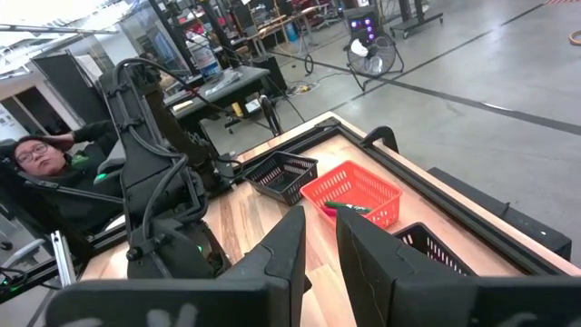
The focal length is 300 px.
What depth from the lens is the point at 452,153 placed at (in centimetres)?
189.9

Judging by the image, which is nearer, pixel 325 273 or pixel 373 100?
pixel 325 273

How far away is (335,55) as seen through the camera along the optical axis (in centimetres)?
469.5

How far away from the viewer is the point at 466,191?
802 millimetres

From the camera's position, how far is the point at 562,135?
5.496ft

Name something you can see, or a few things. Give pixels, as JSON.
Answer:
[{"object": "person", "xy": [41, 158]}]

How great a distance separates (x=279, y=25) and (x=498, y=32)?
338.3 centimetres

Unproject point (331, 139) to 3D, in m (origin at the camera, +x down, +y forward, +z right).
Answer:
(-0.067, 0.778, 0.108)

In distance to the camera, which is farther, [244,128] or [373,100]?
[244,128]

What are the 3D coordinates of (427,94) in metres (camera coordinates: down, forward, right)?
(-0.648, 2.716, 1.263)

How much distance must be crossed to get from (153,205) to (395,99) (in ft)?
9.523

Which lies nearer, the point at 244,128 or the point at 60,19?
the point at 244,128

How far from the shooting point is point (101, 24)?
4.108 metres

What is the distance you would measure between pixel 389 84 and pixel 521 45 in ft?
4.043

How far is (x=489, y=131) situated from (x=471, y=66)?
3.996 ft

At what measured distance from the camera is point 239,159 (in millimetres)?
873

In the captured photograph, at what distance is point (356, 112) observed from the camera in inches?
117.23

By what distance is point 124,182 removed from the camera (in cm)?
32.2
